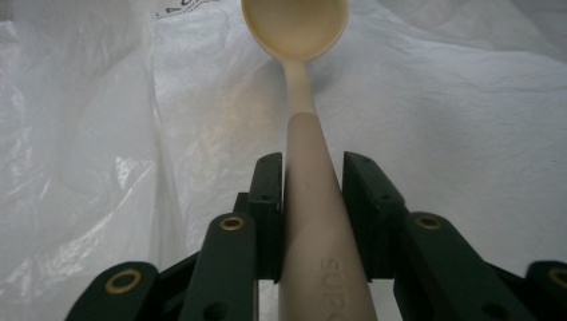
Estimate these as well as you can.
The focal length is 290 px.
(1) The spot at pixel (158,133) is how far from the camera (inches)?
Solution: 8.9
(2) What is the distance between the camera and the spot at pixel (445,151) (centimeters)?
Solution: 21.0
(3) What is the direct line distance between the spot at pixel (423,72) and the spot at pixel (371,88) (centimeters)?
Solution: 5.7
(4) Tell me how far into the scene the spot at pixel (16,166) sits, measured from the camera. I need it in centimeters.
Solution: 20.8
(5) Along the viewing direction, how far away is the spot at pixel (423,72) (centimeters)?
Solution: 26.6
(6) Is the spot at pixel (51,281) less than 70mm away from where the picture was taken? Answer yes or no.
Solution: no
